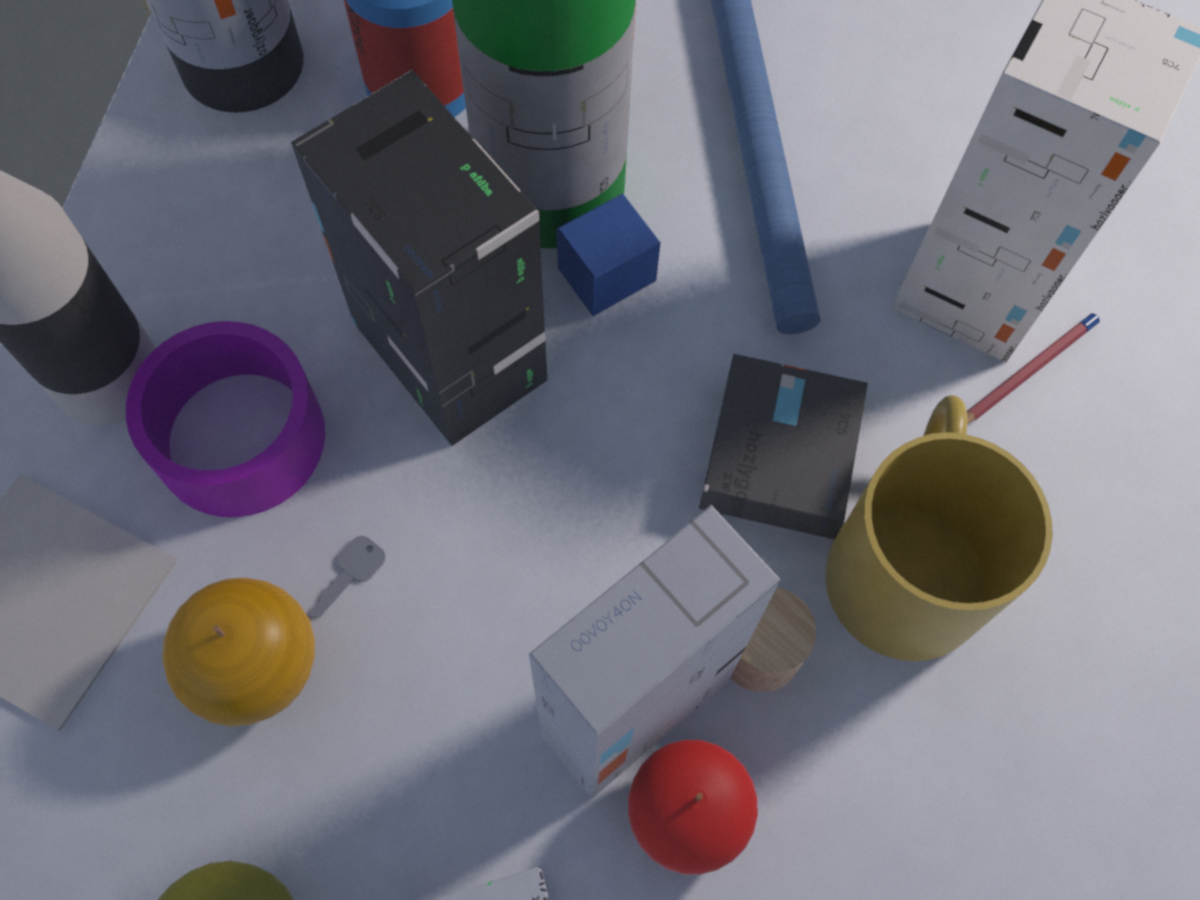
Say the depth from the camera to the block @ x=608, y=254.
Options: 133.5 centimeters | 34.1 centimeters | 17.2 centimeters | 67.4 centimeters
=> 67.4 centimeters
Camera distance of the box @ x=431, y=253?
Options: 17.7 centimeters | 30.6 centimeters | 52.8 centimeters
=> 52.8 centimeters
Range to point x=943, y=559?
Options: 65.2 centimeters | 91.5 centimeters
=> 65.2 centimeters
